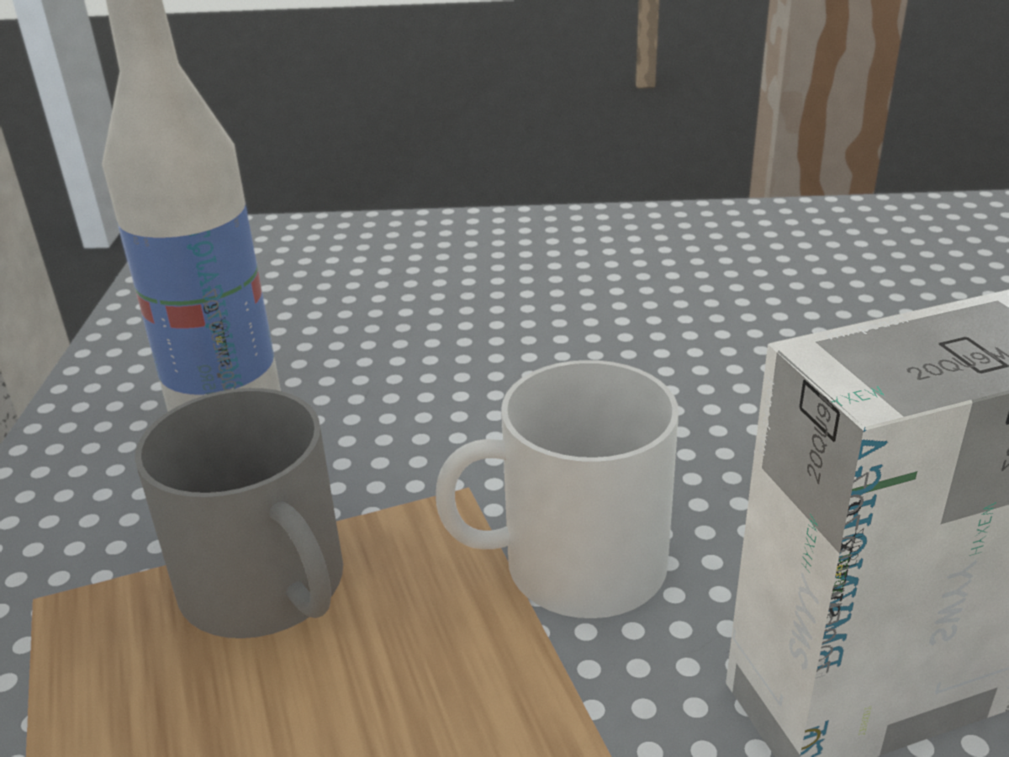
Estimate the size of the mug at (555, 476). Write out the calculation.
Actual span ≈ 13.0 cm
Edges: (546, 608), (563, 362)
Span in pixels = √((563 − 546)² + (608 − 362)²) = 247 px
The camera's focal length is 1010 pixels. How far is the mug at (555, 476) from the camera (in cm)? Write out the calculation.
Distance from the camera = focal length × actual span / span in pixels = 1010 × 13.0 / 247 = 53.2 cm
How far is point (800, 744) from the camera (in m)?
0.427
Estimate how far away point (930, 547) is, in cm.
38.3
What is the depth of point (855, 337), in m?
0.384
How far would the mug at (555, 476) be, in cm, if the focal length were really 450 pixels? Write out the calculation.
Distance from the camera = focal length × actual span / span in pixels = 450 × 13.0 / 247 = 23.7 cm
